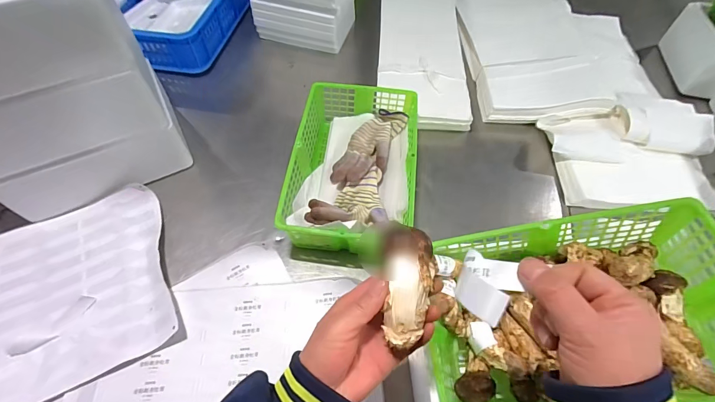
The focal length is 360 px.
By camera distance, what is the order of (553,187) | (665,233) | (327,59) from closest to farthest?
(665,233) < (553,187) < (327,59)

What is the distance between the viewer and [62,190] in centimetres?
65.7

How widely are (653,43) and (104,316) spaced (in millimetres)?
1459

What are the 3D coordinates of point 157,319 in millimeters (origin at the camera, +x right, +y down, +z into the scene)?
(-312, 185, 559)

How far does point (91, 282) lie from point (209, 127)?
389mm

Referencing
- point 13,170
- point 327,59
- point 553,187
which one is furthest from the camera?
point 327,59

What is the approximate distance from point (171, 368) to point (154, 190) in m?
0.334

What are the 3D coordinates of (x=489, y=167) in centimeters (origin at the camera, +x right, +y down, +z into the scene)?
(27.8, -7.1, 75.0)

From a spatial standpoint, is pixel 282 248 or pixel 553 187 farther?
pixel 553 187

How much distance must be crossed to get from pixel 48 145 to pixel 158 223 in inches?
8.35

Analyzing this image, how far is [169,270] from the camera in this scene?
2.004ft

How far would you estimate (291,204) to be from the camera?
2.018ft

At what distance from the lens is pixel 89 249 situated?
2.112 ft

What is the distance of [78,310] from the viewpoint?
1.871 feet

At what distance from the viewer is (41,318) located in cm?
57.1

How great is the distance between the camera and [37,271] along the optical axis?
620 millimetres

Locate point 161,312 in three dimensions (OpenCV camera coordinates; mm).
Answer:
(-309, 175, 563)

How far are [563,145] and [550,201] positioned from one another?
0.520 feet

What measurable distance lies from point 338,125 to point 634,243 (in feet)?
1.794

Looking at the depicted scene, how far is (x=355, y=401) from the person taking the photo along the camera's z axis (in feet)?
0.959

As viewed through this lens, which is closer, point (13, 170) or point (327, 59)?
point (13, 170)

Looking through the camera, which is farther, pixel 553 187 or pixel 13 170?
pixel 553 187

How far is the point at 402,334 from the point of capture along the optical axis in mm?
299
